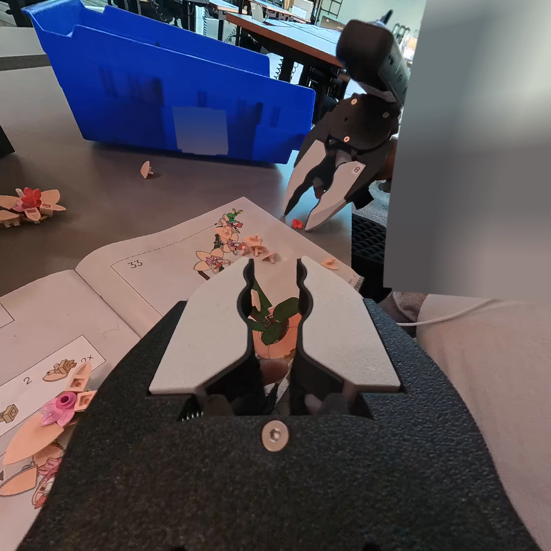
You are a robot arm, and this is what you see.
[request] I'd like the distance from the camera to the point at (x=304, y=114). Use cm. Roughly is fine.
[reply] Depth: 31cm.
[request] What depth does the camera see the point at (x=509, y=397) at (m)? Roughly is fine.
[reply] 0.15m or so.
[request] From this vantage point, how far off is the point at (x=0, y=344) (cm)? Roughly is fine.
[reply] About 13cm.
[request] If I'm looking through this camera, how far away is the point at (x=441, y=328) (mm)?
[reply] 205mm.
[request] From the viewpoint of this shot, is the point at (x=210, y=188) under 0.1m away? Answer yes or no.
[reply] No.
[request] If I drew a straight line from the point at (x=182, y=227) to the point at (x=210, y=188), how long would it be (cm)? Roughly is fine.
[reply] 8cm or so.
